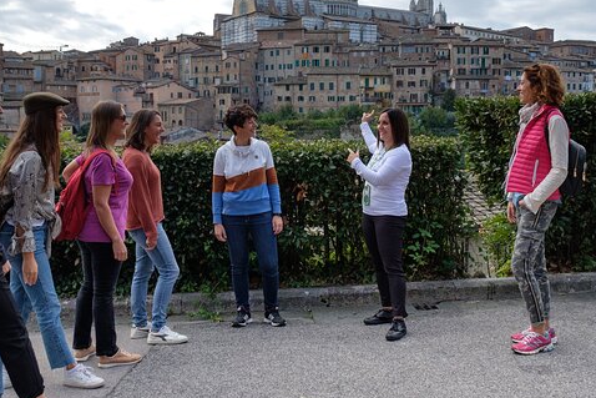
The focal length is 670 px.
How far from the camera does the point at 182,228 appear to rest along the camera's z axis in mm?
6190

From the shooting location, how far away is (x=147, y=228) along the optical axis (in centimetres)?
492

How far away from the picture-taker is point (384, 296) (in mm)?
5634

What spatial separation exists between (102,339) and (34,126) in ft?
5.14

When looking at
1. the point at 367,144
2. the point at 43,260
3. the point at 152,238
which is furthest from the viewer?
the point at 367,144

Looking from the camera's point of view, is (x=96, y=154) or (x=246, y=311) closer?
(x=96, y=154)

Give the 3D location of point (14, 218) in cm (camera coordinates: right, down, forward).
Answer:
(-167, 12, 389)

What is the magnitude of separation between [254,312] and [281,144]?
1650mm

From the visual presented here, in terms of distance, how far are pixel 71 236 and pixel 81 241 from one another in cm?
9

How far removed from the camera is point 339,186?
6348mm

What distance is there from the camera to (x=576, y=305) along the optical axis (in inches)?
239

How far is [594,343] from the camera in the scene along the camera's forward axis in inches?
198

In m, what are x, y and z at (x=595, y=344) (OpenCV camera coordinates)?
(2.12, 1.04, 5.00)

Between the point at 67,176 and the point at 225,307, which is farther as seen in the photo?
the point at 225,307

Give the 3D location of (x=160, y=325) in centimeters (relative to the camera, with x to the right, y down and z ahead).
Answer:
(-106, 97, 518)

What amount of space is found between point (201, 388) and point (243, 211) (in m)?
1.66

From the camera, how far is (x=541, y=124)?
4.76 metres

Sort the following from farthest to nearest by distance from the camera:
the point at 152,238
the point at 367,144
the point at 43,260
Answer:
the point at 367,144
the point at 152,238
the point at 43,260

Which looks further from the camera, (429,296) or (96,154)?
(429,296)

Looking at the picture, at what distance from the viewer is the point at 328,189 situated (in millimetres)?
6300

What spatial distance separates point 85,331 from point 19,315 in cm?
137

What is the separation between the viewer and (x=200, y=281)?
6.40m

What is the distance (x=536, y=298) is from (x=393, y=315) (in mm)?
1062
